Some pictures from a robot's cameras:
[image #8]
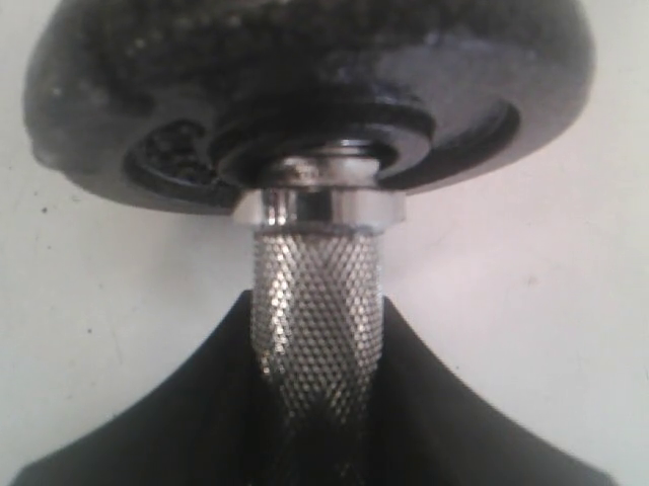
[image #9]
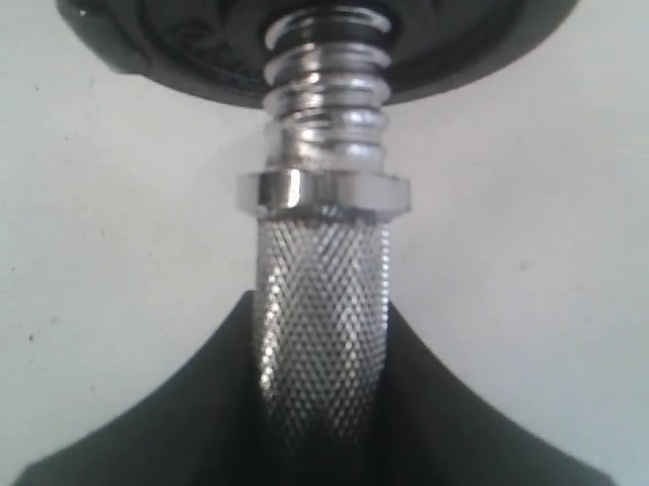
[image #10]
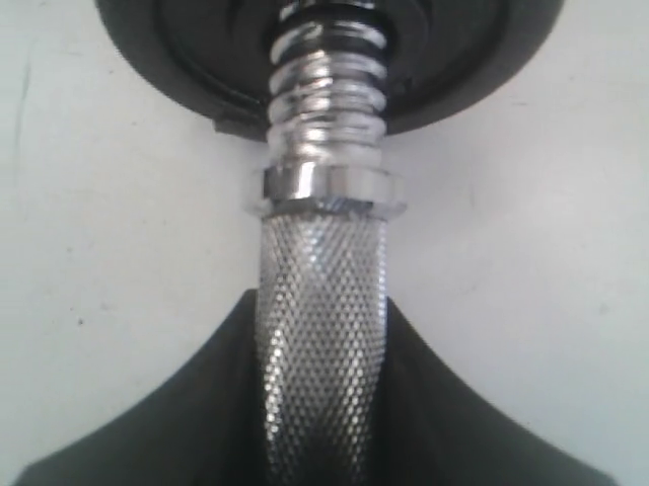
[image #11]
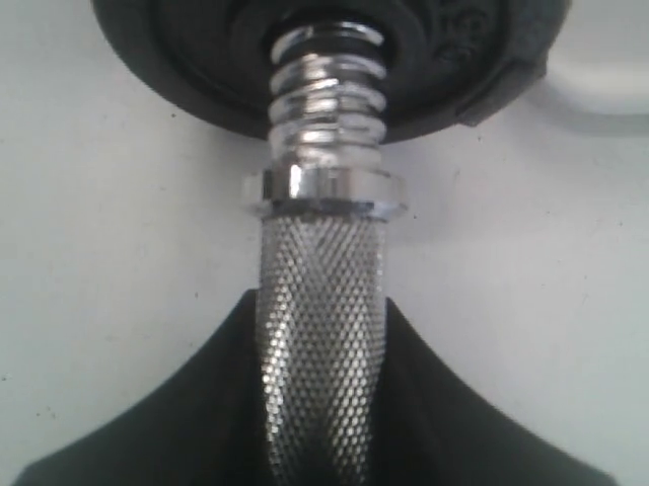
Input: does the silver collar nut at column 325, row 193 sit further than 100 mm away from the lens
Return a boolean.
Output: False
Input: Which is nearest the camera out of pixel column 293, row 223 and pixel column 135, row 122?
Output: Pixel column 293, row 223
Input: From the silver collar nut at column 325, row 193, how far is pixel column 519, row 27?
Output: About 45 mm
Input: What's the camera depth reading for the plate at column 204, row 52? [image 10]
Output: About 94 mm
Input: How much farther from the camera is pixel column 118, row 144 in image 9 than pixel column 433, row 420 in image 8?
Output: 111 mm
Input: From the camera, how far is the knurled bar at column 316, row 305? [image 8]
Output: About 81 mm
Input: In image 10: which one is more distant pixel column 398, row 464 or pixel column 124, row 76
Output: Pixel column 124, row 76
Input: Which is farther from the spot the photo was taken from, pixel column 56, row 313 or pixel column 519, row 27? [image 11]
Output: Pixel column 56, row 313
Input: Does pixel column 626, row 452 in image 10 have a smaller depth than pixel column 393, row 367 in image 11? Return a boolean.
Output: False
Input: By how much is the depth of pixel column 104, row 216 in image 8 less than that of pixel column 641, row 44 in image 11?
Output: 24 mm
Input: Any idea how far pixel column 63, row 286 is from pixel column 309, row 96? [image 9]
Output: About 130 mm
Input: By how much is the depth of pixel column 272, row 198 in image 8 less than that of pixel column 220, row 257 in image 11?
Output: 79 mm
